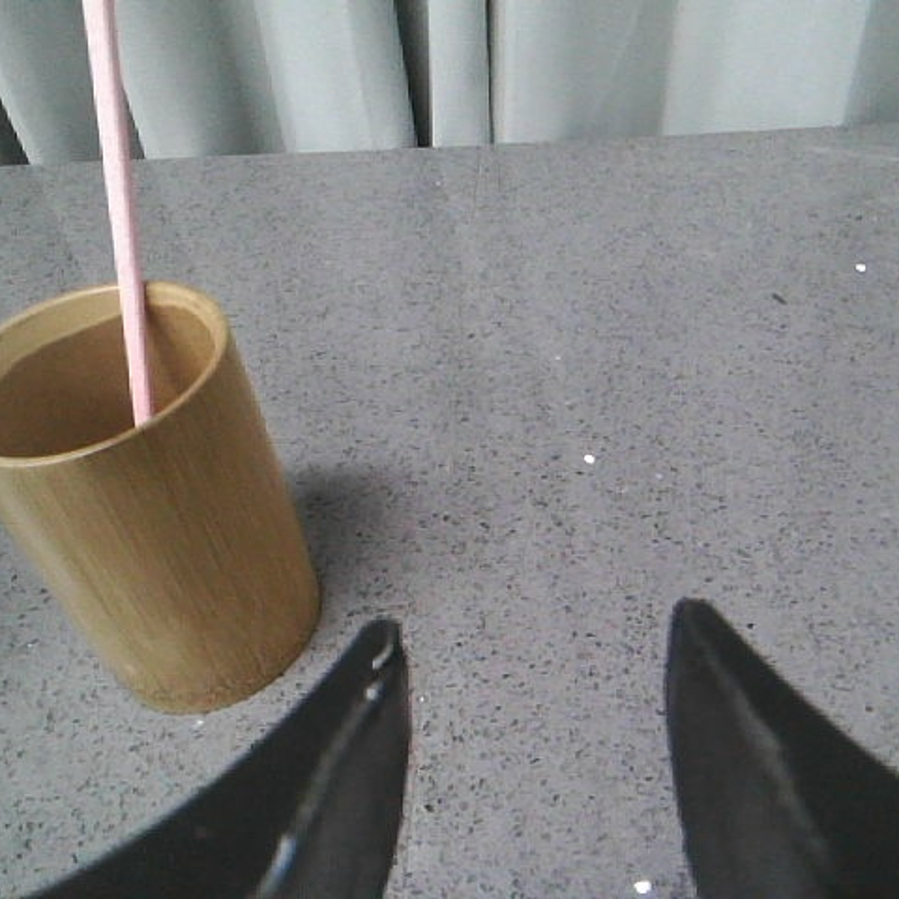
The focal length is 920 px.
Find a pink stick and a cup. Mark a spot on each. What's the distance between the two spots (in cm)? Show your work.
Pink stick: pixel (105, 64), depth ≈ 26.9 cm
Cup: pixel (158, 529), depth ≈ 26.0 cm
Offset across the image ≈ 13.5 cm
Depth offset = 26.9 - 26.0 = 0.9 cm
Total distance = √(offset across the image² + depth offset²) = √(13.5² + 0.9²) = 13.5 cm
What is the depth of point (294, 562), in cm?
32.2
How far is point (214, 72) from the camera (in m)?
0.620
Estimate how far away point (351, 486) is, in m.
0.402
